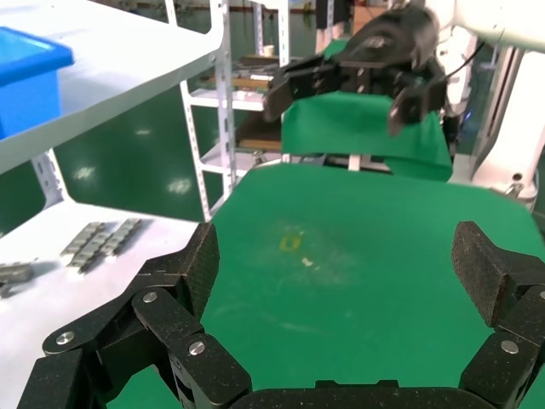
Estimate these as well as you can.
- farther from camera: point (381, 229) than point (526, 77)?
- No
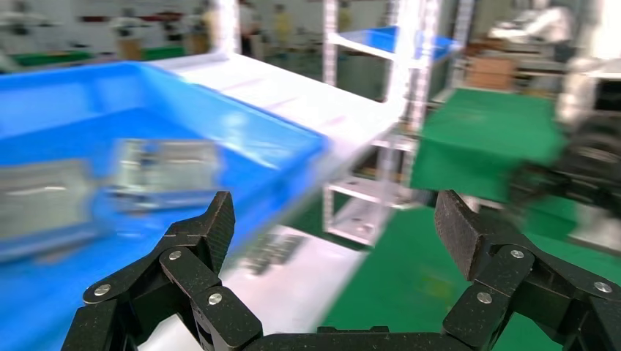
- farther from camera: point (233, 178) than point (266, 189)?
- Yes
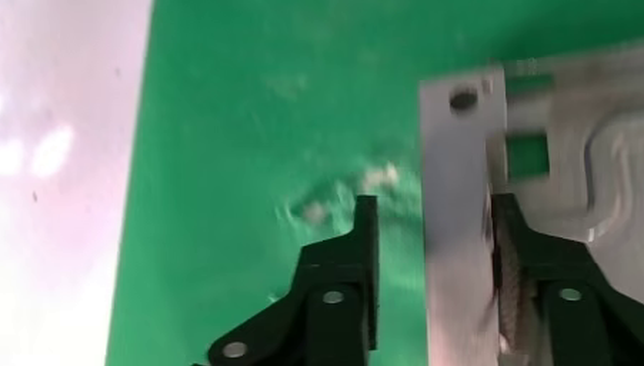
- farther from camera: point (243, 29) than point (640, 80)?
- Yes
